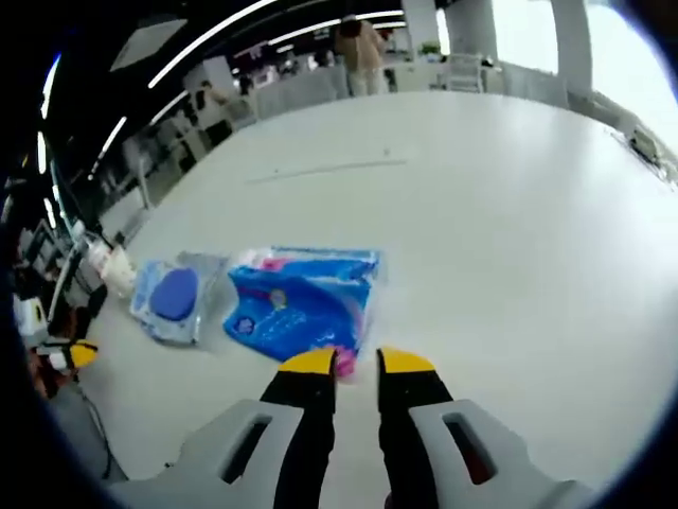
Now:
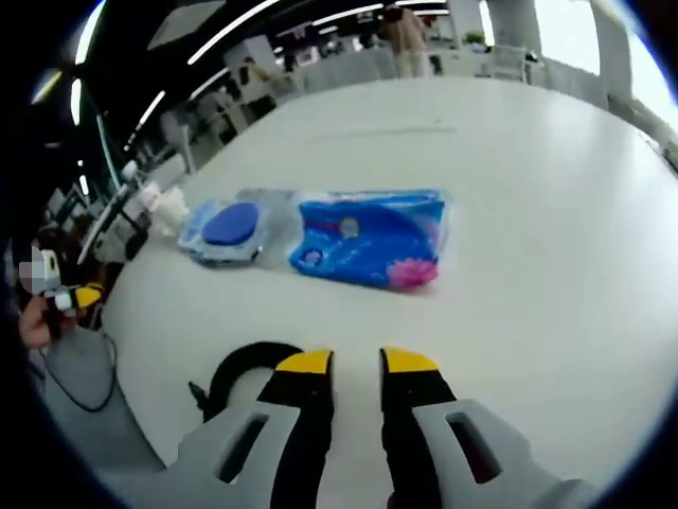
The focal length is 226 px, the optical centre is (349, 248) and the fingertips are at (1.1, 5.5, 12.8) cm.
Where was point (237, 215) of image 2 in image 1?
[178, 285]
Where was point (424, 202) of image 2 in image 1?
[351, 281]
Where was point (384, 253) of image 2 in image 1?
[309, 332]
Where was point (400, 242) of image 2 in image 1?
[326, 321]
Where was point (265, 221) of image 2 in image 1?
[203, 289]
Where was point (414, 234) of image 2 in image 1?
[339, 314]
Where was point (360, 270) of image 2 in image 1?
[287, 349]
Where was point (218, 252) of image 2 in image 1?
[164, 328]
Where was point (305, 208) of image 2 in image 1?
[236, 277]
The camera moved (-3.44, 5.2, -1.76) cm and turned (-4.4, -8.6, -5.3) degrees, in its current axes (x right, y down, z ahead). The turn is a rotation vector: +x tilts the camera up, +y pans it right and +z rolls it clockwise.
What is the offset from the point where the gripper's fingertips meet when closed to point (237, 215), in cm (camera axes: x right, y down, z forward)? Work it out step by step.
In image 1: (178, 285)
Lens distortion: too large to triangulate
Depth ≈ 27.5 cm
Right of the camera ≈ -15.0 cm
Down from the camera ≈ -4.4 cm
From the fingertips = (right, down, depth) - fingertips = (-15.0, -4.4, 27.5) - (1.1, 5.5, 12.8) = (-16.1, -9.9, 14.7) cm
Between the fingers? no
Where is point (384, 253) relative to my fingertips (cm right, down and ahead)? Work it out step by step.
In image 1: (309, 332)
Lens distortion: too large to triangulate
Depth ≈ 17.8 cm
Right of the camera = (x - centre x) * depth / focal length = (384 - 349) * 17.8 / 226 = 2.8 cm
Down from the camera = (y - centre y) * depth / focal length = (253 - 248) * 17.8 / 226 = 0.4 cm
From the fingertips = (right, down, depth) - fingertips = (2.8, 0.4, 17.8) - (1.1, 5.5, 12.8) = (1.7, -5.1, 5.0) cm
Between the fingers? no
